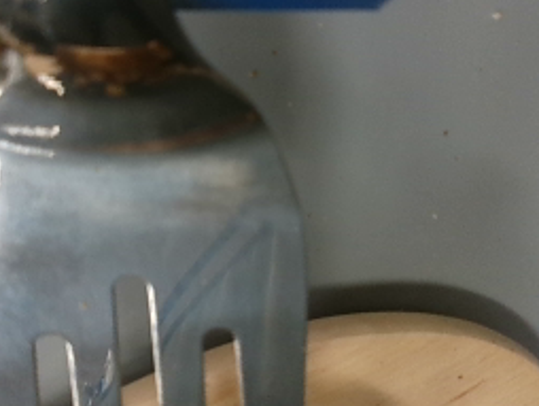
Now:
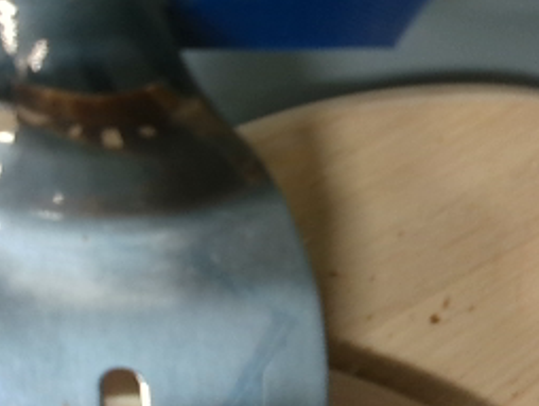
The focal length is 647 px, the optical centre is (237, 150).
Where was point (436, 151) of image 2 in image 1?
[378, 368]
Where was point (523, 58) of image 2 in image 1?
[440, 275]
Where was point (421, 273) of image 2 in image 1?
out of view
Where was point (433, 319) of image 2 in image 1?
out of view
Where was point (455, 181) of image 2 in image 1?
[389, 385]
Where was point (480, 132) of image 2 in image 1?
[408, 356]
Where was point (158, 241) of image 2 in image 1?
moved
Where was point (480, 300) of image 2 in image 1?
out of view
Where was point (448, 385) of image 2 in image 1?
out of view
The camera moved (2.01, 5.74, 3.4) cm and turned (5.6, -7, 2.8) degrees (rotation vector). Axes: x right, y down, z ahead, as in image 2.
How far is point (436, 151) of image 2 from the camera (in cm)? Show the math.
Same point in image 1: (378, 368)
Lens distortion: small
With the camera's turn undone = (378, 368) rotated by (-5.6, 7, -2.8) degrees = (484, 441)
Shift in y = 441 - 151 = 290 px
Pixels from centre = 441 - 150 = 291 px
Depth = (focal length * move down - pixels from centre * move ahead) / shift = (647 * 5.74 - 291 * 3.4) / 290 = (3713.78 - 989.4) / 290 = 2724.38 / 290 = 9.4 cm
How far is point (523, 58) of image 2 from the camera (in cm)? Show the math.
Same point in image 1: (440, 275)
Lens distortion: small
With the camera's turn undone = (440, 275) rotated by (-5.6, 7, -2.8) degrees = (545, 337)
Shift in y = 337 - 58 = 279 px
Pixels from centre = 337 - 150 = 187 px
Depth = (focal length * move down - pixels from centre * move ahead) / shift = (647 * 5.74 - 187 * 3.4) / 279 = (3713.78 - 635.8) / 279 = 3077.98 / 279 = 11.0 cm
